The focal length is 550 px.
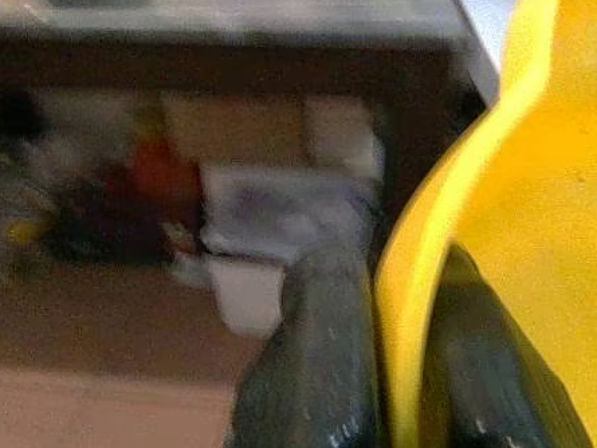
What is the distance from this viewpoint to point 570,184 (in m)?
0.122

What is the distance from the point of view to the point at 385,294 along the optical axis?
0.244 ft

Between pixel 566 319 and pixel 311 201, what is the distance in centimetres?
101.8

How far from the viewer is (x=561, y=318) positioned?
12.2cm

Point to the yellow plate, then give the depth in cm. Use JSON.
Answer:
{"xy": [584, 255], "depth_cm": 12.5}

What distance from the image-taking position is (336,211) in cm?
108.6

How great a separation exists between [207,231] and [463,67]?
2.055 ft

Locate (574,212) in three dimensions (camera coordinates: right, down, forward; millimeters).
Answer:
(64, -3, 124)

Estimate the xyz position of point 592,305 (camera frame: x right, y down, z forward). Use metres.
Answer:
(0.070, 0.019, 0.125)

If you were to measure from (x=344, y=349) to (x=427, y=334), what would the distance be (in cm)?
1.1

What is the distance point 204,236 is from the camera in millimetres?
1058

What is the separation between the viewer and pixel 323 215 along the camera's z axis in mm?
1085

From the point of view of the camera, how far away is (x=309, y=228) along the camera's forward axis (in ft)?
3.503

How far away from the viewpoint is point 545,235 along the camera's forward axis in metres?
0.122
